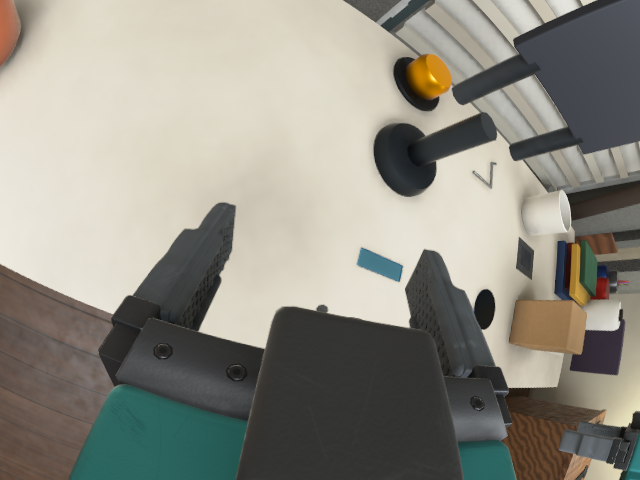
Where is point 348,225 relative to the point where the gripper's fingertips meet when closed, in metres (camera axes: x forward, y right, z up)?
(0.198, 0.029, 0.021)

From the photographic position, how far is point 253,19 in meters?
0.318

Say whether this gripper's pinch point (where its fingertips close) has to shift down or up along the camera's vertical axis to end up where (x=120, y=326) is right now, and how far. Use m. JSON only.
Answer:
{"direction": "down", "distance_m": 0.019}

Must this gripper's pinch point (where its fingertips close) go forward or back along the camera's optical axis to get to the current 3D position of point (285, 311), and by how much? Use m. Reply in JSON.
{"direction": "back", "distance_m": 0.104}

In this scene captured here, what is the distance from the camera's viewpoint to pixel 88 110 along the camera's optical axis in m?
0.226

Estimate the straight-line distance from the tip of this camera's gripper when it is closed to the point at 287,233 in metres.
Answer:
0.165

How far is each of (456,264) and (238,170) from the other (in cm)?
34.1

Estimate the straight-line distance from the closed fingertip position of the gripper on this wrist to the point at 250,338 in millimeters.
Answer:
173

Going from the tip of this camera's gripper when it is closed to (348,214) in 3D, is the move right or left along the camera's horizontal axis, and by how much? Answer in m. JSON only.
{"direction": "right", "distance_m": 0.029}

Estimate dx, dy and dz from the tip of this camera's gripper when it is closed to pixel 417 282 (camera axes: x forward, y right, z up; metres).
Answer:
(-0.008, 0.045, -0.016)

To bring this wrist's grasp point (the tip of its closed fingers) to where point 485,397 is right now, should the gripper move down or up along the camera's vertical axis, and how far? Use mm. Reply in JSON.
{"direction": "down", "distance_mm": 37}

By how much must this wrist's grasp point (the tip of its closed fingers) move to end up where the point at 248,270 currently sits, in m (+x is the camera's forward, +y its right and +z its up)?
(0.137, -0.071, -0.024)

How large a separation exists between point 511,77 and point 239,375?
28.5 cm

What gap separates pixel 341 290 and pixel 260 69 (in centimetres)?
26.7

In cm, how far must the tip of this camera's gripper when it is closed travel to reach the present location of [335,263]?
18.6

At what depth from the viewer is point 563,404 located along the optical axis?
1.605 m

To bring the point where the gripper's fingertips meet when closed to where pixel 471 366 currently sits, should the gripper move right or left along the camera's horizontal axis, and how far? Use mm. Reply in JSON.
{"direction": "right", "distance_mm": 48}

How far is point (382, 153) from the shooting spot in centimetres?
37.4

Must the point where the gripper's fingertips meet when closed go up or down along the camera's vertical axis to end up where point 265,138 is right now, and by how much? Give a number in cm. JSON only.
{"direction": "up", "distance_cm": 11.1}

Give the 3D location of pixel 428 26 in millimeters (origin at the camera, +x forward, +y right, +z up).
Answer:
(633, 272, 536)
